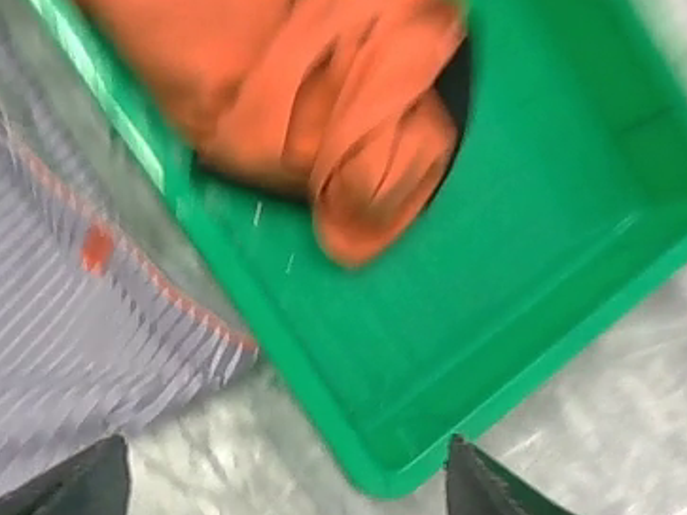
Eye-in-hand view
the green tray at column 542, row 235 distance (gripper tips) = 28.5 cm.
